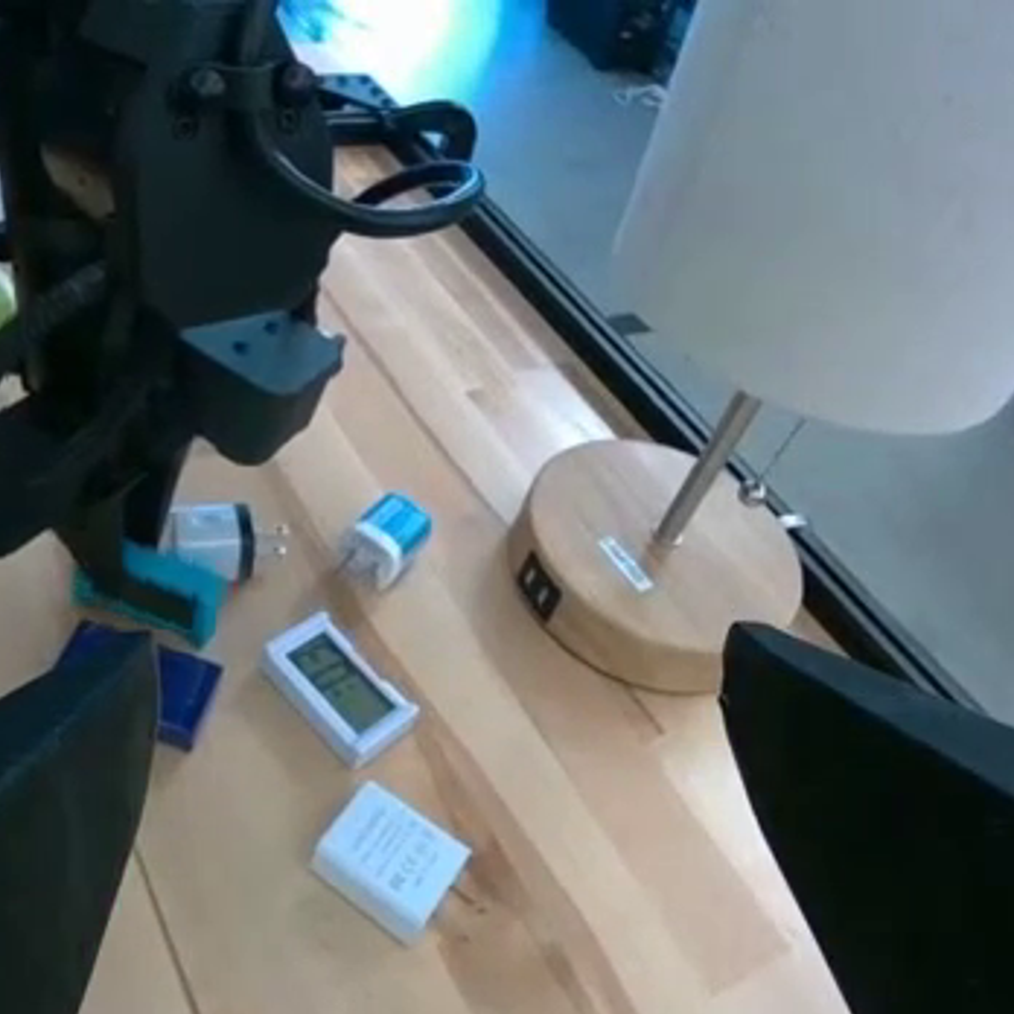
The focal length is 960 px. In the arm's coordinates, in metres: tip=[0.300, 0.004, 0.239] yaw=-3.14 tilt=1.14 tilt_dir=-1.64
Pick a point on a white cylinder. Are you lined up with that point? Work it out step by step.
White cylinder: at (919, 158)
Where the gripper would land if lowered vertically: below the image
Offset right in the image ≈ 0.140 m
Offset up in the image ≈ 0.188 m
Image right, in the arm's axes = (cos(yaw), sin(yaw)) = (cos(-3.14), sin(-3.14)) = (-1.000, -0.002)
Image up, in the arm's axes = (-sin(yaw), cos(yaw)) = (0.002, -1.000)
Move = offset right × image right + offset up × image up = 0.140 × (-1.000, -0.002) + 0.188 × (0.002, -1.000) = (-0.140, -0.188) m
Target = tip + move = (0.300, 0.004) + (-0.140, -0.188) = (0.160, -0.184) m
Length of the move = √((-0.140)² + (-0.188)²) = 0.234 m
Lined up (within 0.02 m)? 0.234 ≥ 0.02, so no
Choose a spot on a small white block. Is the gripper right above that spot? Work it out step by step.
Small white block: at (388, 858)
Where the gripper would land if lowered vertically: below the image
Offset right in the image ≈ 0.029 m
Offset up in the image ≈ 0.086 m
Image right, in the arm's axes = (cos(yaw), sin(yaw)) = (cos(-3.14), sin(-3.14)) = (-1.000, -0.002)
Image up, in the arm's axes = (-sin(yaw), cos(yaw)) = (0.002, -1.000)
Move = offset right × image right + offset up × image up = 0.029 × (-1.000, -0.002) + 0.086 × (0.002, -1.000) = (-0.029, -0.086) m
Target = tip + move = (0.300, 0.004) + (-0.029, -0.086) = (0.271, -0.082) m
Length of the move = √((-0.029)² + (-0.086)²) = 0.091 m
Lined up (within 0.02 m)? 0.091 ≥ 0.02, so no
